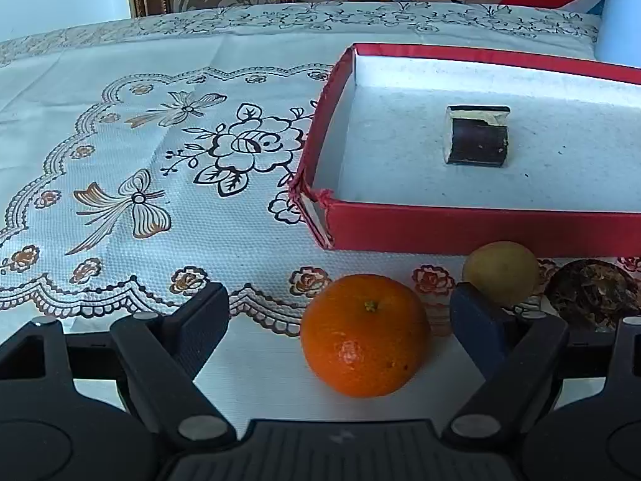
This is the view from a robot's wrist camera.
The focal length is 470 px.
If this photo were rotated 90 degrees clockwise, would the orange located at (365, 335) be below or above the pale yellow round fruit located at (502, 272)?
above
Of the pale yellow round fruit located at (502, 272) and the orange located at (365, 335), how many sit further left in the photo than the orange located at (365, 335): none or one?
none
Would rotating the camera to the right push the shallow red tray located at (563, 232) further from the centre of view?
no
